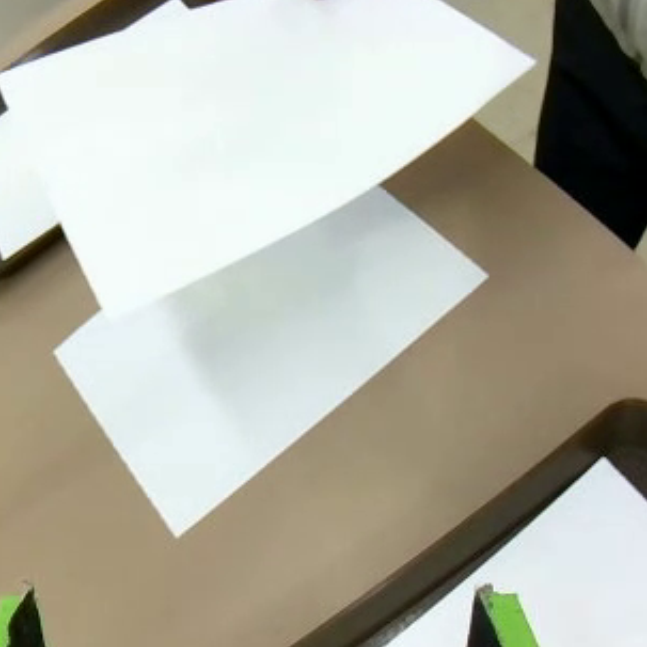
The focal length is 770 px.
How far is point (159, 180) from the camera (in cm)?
44.9
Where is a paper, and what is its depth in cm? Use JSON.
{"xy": [210, 381], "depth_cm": 58.1}
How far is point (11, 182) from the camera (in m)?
0.746
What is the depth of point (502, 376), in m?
0.510
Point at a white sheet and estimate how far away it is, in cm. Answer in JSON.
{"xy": [223, 127], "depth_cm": 46.6}
